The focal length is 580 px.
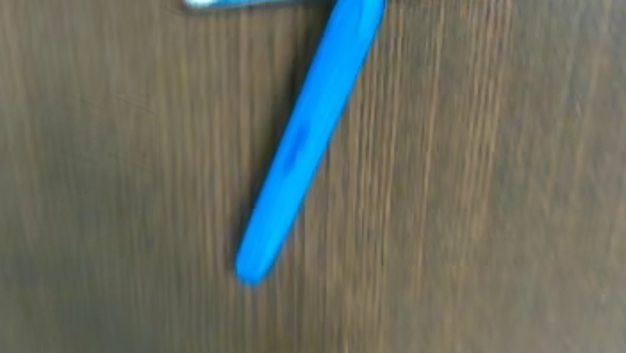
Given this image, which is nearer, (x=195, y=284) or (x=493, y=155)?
(x=493, y=155)

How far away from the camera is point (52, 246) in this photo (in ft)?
0.658

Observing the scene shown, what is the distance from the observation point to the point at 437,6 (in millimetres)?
145

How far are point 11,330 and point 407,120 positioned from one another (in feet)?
0.576

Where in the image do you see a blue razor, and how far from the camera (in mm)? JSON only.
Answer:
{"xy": [307, 134], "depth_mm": 146}

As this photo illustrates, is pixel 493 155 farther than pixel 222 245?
No

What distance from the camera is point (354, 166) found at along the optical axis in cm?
16.2

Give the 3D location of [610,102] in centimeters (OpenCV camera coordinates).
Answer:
(6.9, -1.7, 14.1)

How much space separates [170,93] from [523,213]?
104 millimetres

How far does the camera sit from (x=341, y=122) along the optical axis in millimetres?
159

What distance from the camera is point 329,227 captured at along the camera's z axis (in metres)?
0.170

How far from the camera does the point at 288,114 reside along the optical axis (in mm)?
163

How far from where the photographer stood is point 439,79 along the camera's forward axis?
15.0 centimetres

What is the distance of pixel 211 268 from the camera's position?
0.608ft

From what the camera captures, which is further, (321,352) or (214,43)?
(321,352)

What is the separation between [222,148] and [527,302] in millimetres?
95

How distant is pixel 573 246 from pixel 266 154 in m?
0.085

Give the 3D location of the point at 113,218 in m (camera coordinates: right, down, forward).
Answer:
(-0.067, 0.014, 0.190)
